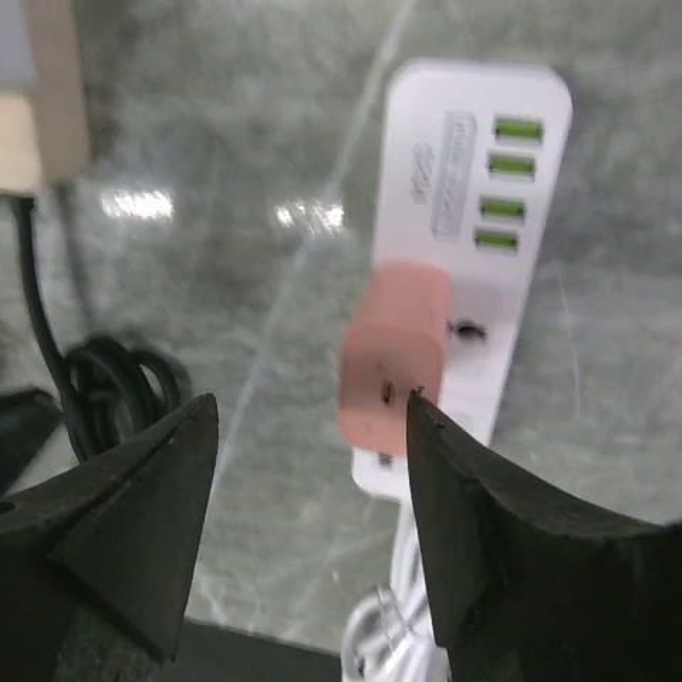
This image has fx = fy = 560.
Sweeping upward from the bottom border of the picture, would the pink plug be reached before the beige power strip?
yes
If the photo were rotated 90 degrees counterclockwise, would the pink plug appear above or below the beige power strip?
above
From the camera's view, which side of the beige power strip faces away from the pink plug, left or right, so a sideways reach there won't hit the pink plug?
left
